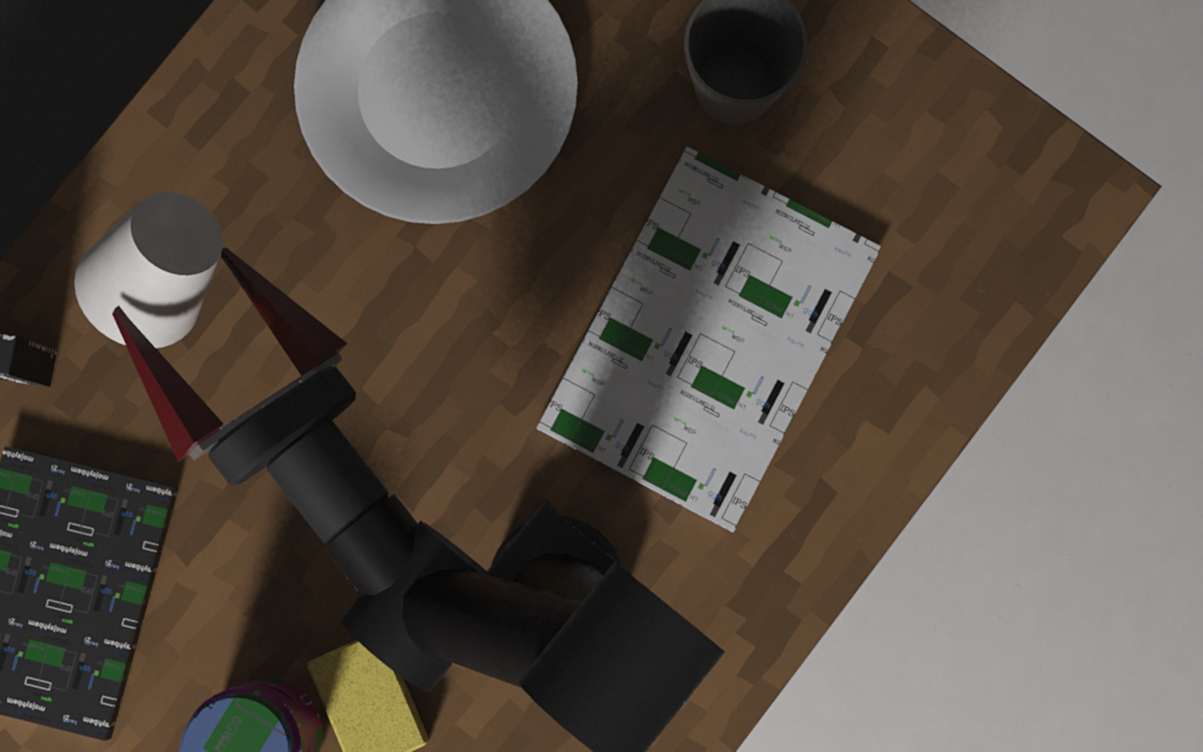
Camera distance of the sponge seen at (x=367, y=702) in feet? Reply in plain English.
From the viewpoint of this photo, the sponge seen at (x=367, y=702) is 4.0 ft away.
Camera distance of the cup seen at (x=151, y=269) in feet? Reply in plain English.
From the viewpoint of this photo, the cup seen at (x=151, y=269) is 3.4 ft away.
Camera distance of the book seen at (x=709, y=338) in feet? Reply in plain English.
From the viewpoint of this photo, the book seen at (x=709, y=338) is 4.1 ft away.
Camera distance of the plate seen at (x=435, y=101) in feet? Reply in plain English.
From the viewpoint of this photo, the plate seen at (x=435, y=101) is 4.2 ft away.
